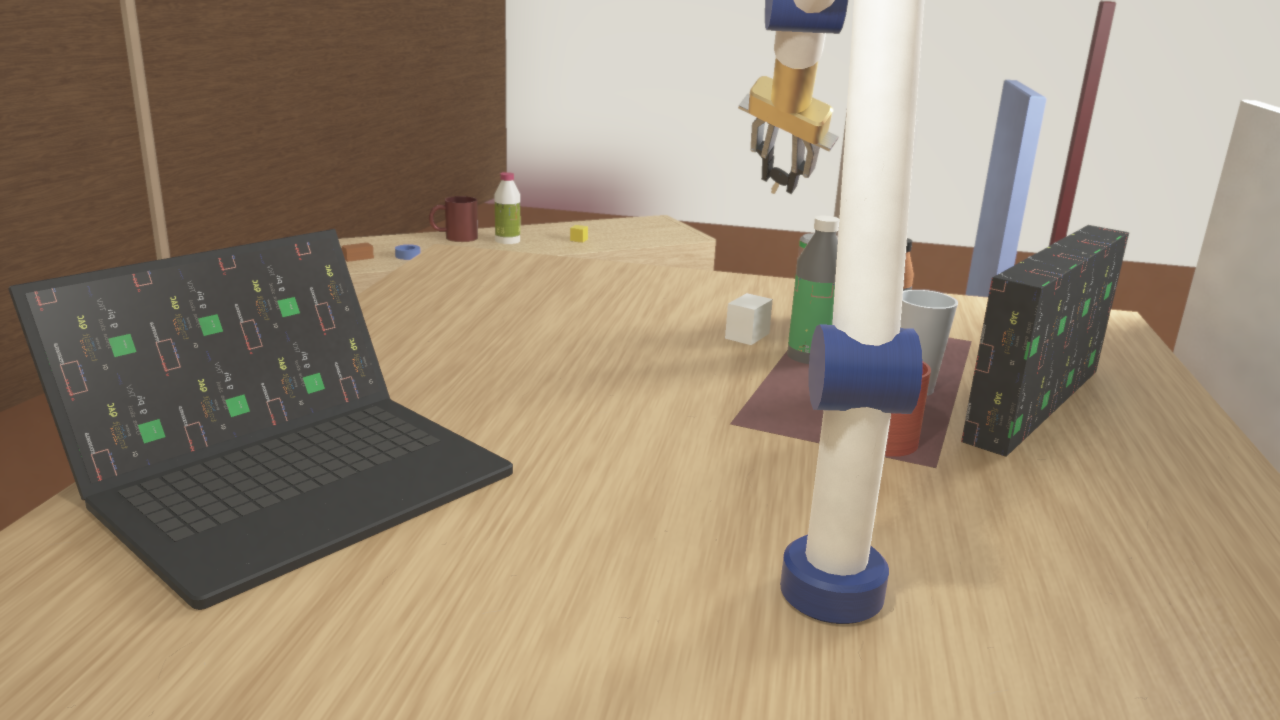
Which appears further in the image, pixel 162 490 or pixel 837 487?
pixel 162 490

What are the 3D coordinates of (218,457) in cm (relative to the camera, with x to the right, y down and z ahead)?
(-39.6, 9.2, 92.0)

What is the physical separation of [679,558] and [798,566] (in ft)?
0.36

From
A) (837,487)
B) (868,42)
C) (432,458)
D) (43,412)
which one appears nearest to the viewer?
(868,42)

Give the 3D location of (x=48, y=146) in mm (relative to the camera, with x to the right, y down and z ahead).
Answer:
(-1859, -671, 3075)

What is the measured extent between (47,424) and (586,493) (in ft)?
8.98

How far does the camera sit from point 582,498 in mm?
903

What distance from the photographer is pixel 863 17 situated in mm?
669

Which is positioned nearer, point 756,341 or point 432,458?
point 432,458

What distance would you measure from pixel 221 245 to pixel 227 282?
3.20 meters

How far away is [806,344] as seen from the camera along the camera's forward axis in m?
1.23

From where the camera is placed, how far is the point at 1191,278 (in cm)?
511.5

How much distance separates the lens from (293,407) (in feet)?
3.23

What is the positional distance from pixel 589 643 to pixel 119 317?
52.9 cm

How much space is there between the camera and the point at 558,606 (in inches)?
29.54

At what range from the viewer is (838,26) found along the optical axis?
2.934ft

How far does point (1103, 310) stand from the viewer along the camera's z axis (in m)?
1.19
